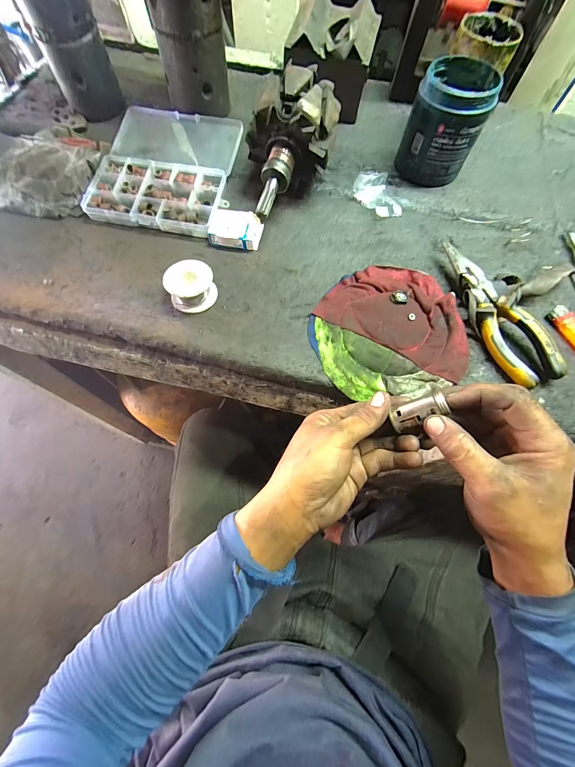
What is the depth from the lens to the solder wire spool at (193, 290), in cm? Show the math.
Edge pixels: (162, 286), (216, 286)
True span across the view ≈ 6.2 cm
Span in pixels = 216 - 162 = 54 px
Focal length ≈ 290 px
Distance = focal length · true span / span in pixels = 290 · 6.2 / 54 = 33.3 cm
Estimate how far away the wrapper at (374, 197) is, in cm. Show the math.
Edge pixels: (360, 172), (400, 216)
True span across the view ≈ 8.0 cm
Span in pixels = √((400 - 360)² + (216 - 172)²) = 59 px
Distance = focal length · true span / span in pixels = 290 · 8.0 / 59 = 39.3 cm
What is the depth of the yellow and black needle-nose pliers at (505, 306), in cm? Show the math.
Edge pixels: (443, 241), (563, 376)
True span across the view ≈ 19.7 cm
Span in pixels = √((563 - 443)² + (376 - 241)²) = 181 px
Distance = focal length · true span / span in pixels = 290 · 19.7 / 181 = 31.6 cm
